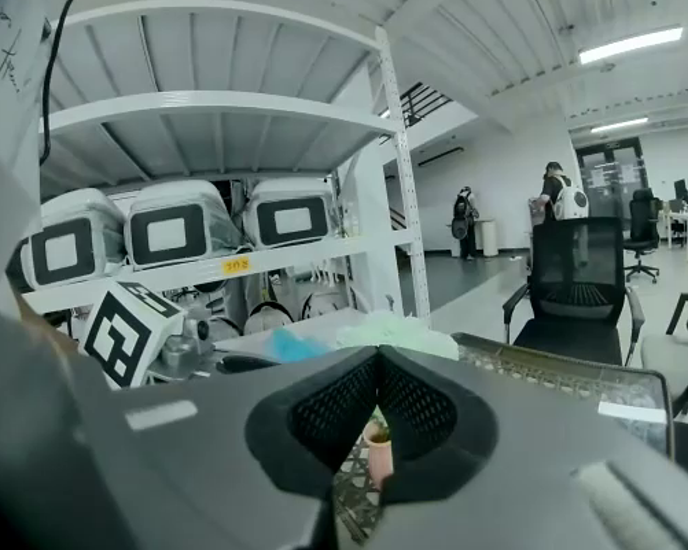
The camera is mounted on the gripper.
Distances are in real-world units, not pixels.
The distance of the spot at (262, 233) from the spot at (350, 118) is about 47.1 cm.
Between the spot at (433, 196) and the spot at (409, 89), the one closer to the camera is the spot at (409, 89).
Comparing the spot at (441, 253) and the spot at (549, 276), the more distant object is the spot at (441, 253).
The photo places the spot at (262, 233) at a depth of 66.7 cm.
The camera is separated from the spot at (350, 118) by 55.6 cm.
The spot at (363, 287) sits 119.5 cm from the camera.
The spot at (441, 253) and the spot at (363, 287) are 378.3 cm apart.
